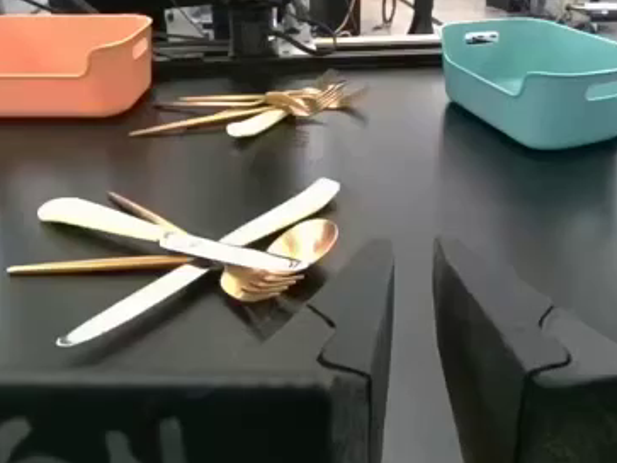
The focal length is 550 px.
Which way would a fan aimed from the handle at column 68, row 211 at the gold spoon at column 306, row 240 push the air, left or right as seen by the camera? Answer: right
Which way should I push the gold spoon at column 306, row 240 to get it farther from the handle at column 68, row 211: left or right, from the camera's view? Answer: right
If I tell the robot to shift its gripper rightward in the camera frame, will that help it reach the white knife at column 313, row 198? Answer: no
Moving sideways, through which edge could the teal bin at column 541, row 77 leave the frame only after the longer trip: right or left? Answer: left
